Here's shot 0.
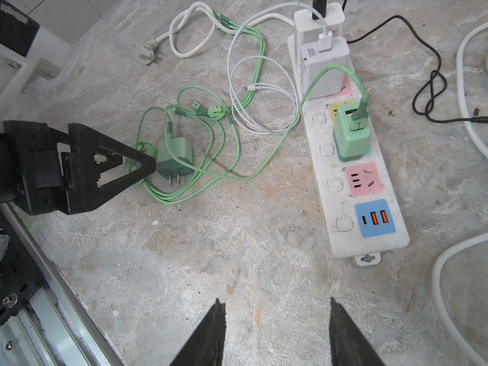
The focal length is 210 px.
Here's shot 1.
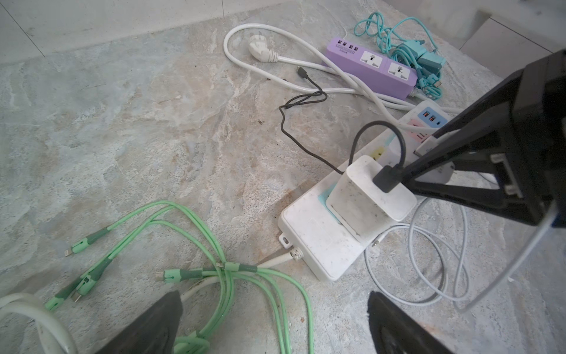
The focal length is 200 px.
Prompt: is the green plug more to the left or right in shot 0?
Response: Right

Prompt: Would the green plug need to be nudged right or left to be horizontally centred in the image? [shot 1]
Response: Right

